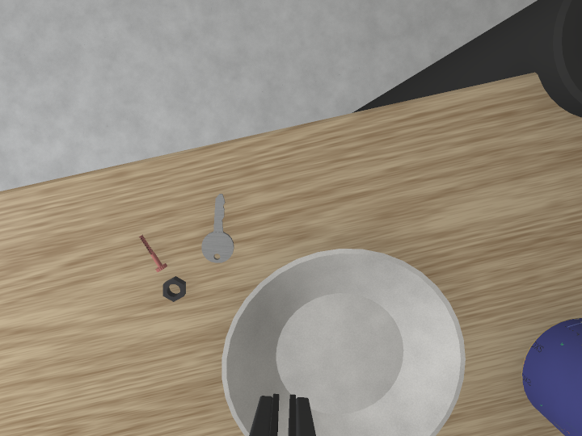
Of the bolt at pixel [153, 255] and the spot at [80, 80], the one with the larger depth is the spot at [80, 80].
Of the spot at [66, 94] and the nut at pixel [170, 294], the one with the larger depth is the spot at [66, 94].
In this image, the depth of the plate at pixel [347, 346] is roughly 267 millimetres.
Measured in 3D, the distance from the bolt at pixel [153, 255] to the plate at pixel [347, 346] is 136 millimetres.
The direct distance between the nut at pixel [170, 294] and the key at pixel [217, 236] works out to 47 millimetres.
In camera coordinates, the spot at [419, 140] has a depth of 255 millimetres.
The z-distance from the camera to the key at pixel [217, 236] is 255 millimetres.
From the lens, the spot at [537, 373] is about 260 millimetres away.
